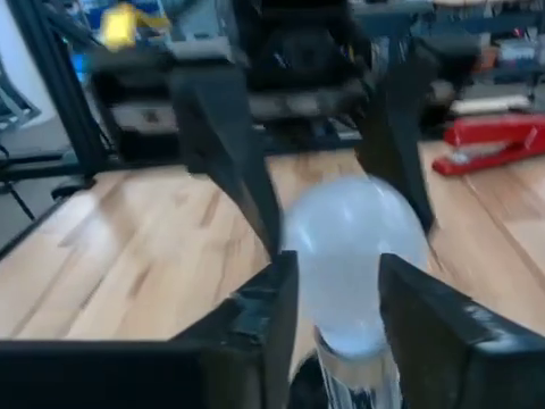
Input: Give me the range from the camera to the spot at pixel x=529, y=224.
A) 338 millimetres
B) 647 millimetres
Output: A
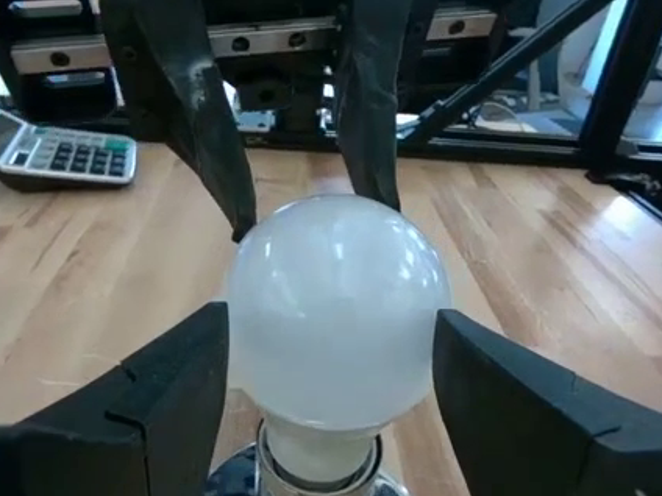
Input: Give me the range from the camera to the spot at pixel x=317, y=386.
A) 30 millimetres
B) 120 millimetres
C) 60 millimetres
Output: B
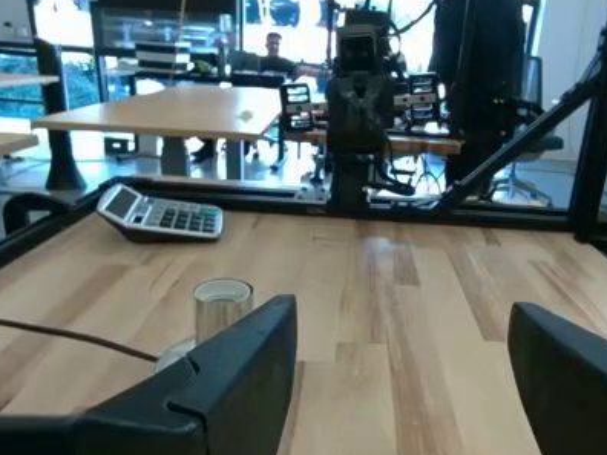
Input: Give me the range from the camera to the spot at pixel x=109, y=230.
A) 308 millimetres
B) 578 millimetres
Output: B
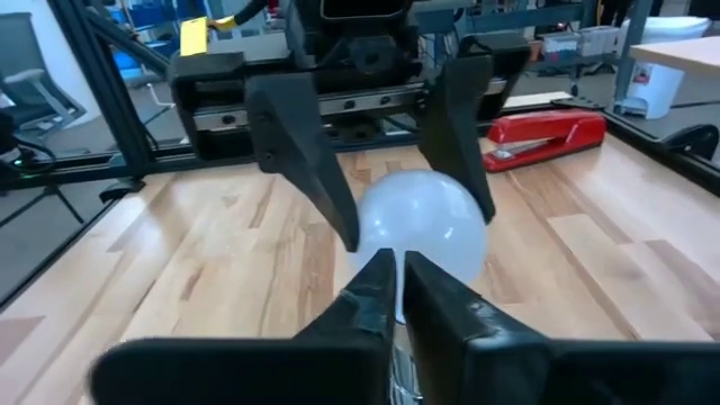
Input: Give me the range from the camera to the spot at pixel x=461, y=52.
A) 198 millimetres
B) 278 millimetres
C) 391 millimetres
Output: A
